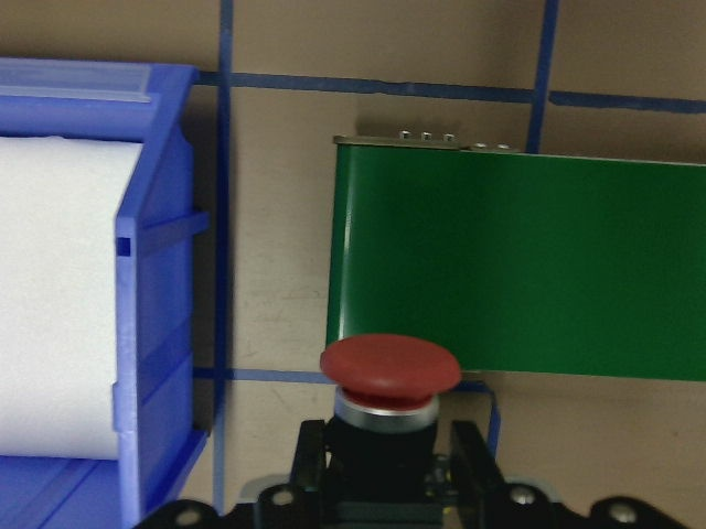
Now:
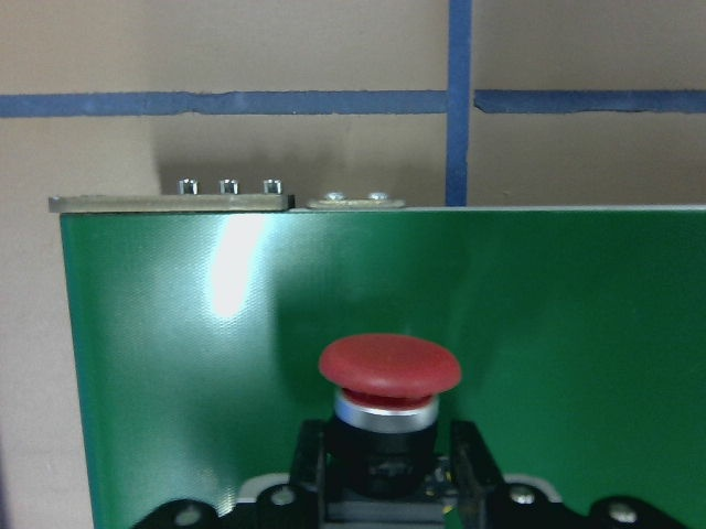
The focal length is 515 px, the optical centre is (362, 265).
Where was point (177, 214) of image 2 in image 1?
[407, 149]
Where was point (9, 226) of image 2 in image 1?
[262, 154]
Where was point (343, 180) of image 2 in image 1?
[466, 139]
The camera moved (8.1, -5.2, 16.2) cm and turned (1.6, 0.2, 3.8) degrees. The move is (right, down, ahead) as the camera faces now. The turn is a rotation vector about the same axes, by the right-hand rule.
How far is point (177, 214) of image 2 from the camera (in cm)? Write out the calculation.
Same point in image 1: (407, 149)
Lens distortion: small
With the camera's turn undone = (407, 149) rotated by (-1.6, -0.2, -3.8) degrees = (398, 161)
Shift in x = 398 - 177 = 221 px
Pixels from centre = 398 - 362 = 36 px
Depth = (focal length · move right - pixels from centre · move ahead) / shift = (515 · 8.1 - 36 · 16.2) / 221 = (4171.5 - 583.2) / 221 = 3588.3 / 221 = 16.2 cm
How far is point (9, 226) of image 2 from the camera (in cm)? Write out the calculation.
Same point in image 1: (262, 154)
Lens distortion: small
With the camera's turn undone = (262, 154) rotated by (-1.6, -0.2, -3.8) degrees = (254, 176)
Shift in x = 254 - 9 = 245 px
Pixels from centre = 254 - 362 = -108 px
Depth = (focal length · move right - pixels from centre · move ahead) / shift = (515 · 8.1 - (-108) · 16.2) / 245 = (4171.5 - (-1749.6)) / 245 = 5921.1 / 245 = 24.2 cm
